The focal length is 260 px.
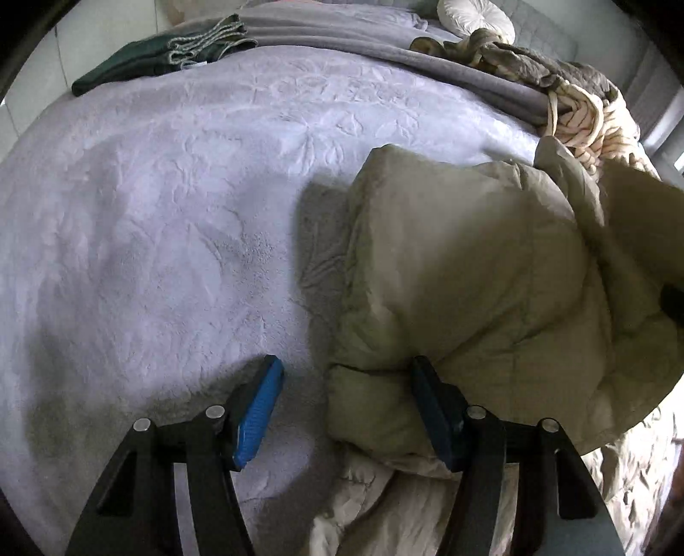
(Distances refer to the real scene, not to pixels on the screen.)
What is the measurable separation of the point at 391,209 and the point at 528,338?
3.51 inches

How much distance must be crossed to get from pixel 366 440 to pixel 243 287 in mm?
90

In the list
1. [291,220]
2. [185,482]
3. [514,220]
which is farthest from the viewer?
[291,220]

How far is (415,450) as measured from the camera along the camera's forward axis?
86 mm

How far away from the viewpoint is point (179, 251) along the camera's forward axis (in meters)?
0.122

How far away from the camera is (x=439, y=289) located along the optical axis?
10.9cm

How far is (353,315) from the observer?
4.18 inches

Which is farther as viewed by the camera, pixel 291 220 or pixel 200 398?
pixel 291 220

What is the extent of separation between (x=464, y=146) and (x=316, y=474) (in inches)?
11.39

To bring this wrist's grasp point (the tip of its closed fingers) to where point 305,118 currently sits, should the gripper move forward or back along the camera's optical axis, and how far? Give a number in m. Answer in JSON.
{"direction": "forward", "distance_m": 0.056}

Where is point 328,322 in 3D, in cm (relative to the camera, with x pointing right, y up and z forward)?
(-0.8, -1.5, 12.7)

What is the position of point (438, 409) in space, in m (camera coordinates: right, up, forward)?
(0.030, -0.037, 0.075)

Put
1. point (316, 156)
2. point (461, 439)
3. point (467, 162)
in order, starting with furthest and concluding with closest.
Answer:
point (467, 162)
point (316, 156)
point (461, 439)

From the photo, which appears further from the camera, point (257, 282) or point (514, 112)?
point (514, 112)

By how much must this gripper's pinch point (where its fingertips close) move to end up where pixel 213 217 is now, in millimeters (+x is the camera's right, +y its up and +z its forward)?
(-75, 77, 4)

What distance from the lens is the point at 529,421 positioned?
85mm

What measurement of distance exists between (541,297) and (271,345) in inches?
5.12

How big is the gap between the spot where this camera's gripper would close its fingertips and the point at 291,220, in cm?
8.2

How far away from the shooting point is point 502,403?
92 mm

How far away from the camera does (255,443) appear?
0.070 metres

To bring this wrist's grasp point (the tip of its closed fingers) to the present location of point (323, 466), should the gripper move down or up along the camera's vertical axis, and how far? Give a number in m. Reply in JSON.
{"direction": "down", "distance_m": 0.045}

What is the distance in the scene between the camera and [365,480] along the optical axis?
0.087 metres

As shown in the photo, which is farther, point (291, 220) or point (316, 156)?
point (316, 156)

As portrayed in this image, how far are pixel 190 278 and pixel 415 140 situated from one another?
0.683 feet

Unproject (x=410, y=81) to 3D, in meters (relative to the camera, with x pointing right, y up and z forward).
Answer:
(0.093, 0.295, 0.276)

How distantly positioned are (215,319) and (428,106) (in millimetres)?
310

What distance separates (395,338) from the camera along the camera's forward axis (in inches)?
4.05
